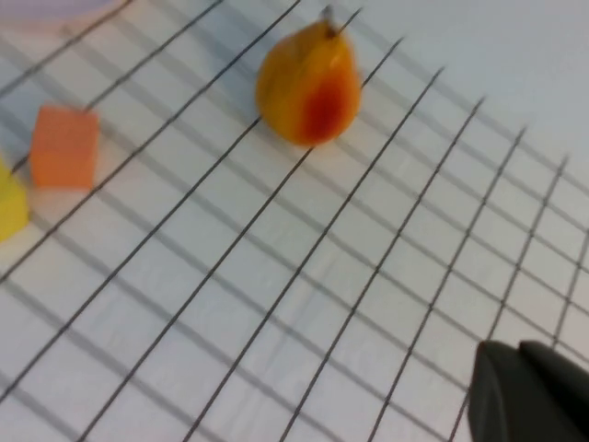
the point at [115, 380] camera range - 13 in
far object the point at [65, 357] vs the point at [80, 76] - the point at [80, 76]
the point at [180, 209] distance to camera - 16 in
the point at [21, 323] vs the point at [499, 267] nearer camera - the point at [21, 323]
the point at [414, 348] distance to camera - 16 in
